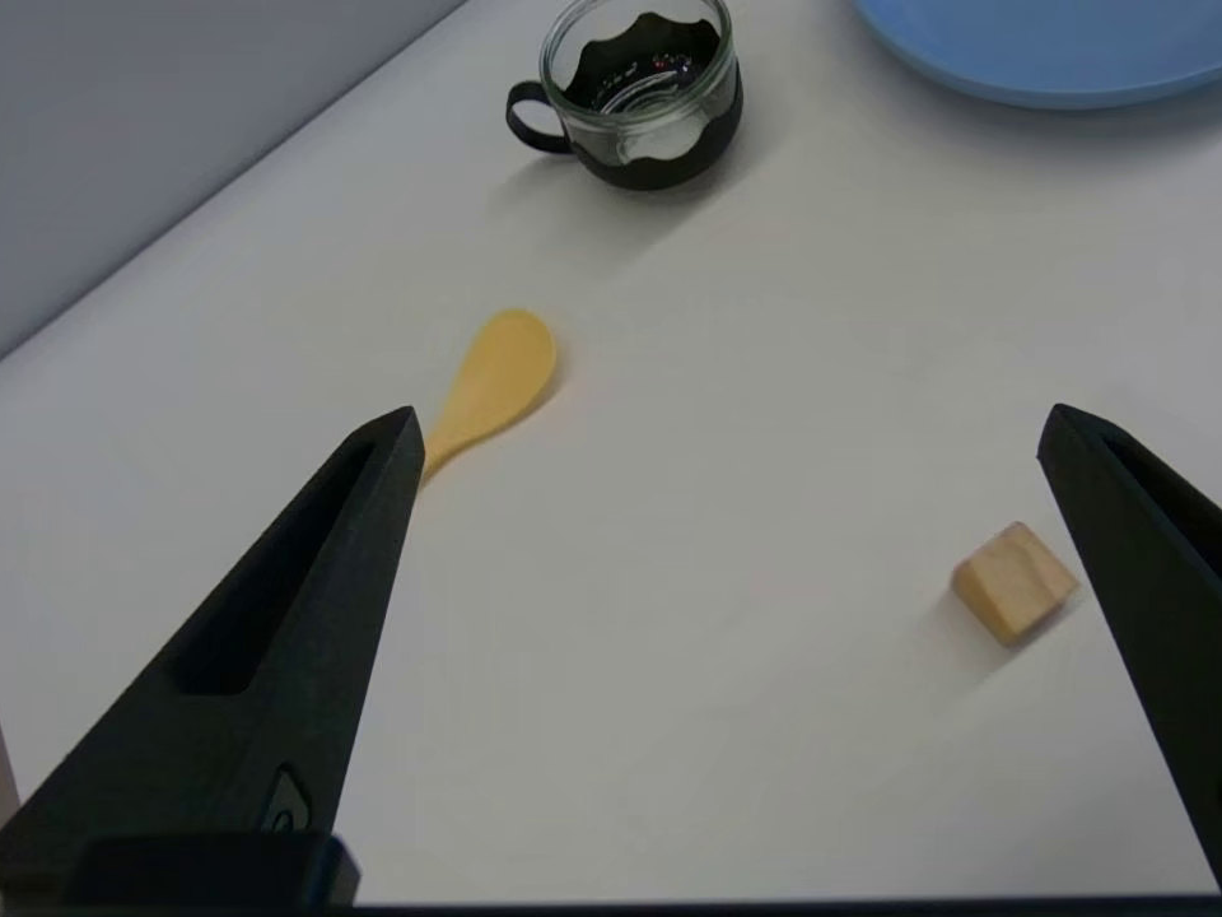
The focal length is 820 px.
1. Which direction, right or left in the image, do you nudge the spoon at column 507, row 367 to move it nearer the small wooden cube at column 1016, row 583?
Right
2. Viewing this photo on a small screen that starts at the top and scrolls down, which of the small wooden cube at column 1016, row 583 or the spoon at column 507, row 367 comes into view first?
The spoon
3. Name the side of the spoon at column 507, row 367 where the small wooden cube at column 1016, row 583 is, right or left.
Right
